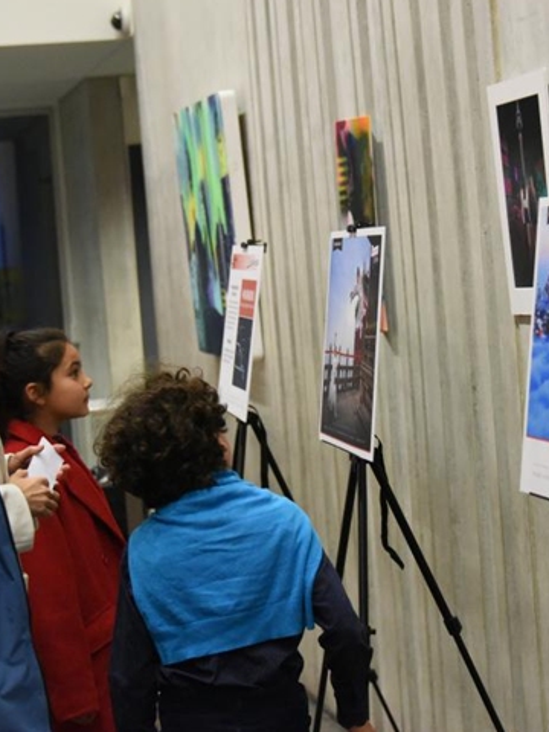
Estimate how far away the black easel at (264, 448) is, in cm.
520.3
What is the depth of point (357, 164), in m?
4.95
